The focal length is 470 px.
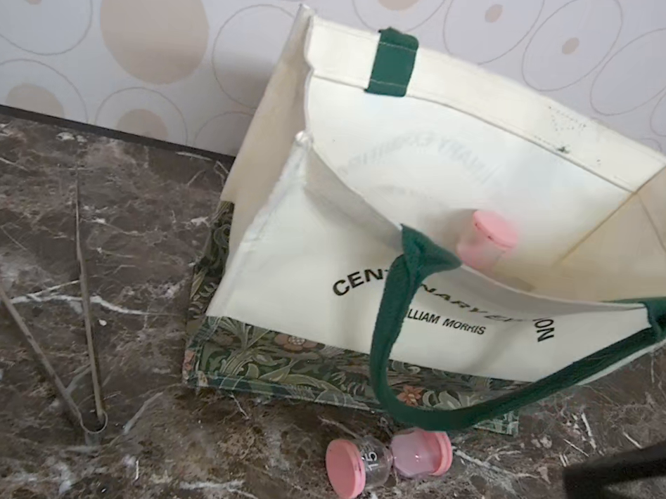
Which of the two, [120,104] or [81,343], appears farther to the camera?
[120,104]

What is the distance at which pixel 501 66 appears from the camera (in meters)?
0.608

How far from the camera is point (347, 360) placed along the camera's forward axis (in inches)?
14.40

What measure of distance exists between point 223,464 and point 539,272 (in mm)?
340

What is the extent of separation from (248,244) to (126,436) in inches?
6.78

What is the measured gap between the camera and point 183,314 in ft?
1.322

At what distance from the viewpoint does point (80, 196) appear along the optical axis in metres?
0.433

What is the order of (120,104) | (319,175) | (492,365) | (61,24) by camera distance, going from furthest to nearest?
1. (120,104)
2. (61,24)
3. (492,365)
4. (319,175)

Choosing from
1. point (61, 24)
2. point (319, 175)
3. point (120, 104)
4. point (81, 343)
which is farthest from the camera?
point (120, 104)

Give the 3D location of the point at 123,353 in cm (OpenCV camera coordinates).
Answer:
(-16.9, 7.9, 35.6)

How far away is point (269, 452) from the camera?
1.179 feet

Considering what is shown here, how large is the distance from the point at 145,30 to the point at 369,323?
14.23 inches

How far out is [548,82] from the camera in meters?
0.639

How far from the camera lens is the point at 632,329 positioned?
331 mm

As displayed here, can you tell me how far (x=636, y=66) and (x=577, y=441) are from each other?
42.4 cm

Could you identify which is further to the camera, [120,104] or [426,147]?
[120,104]

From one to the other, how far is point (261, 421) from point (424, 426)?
0.425 ft

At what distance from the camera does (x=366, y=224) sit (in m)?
0.253

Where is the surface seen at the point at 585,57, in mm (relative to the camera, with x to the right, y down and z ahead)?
(287, -202, 623)

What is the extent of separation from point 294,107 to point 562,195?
10.73 inches

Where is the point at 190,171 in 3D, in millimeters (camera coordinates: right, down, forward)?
(-159, -79, 521)

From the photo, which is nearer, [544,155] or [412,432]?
[412,432]

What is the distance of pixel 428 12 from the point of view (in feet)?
1.781
